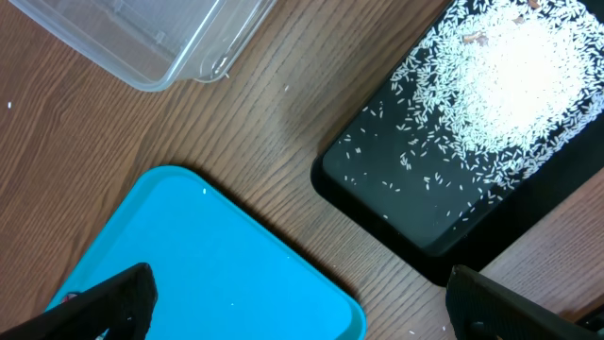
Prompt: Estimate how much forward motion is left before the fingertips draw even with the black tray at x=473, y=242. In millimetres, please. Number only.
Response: 181

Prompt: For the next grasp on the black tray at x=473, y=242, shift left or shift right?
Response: right

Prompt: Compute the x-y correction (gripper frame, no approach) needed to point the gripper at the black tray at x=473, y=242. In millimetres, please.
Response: right 177, down 126

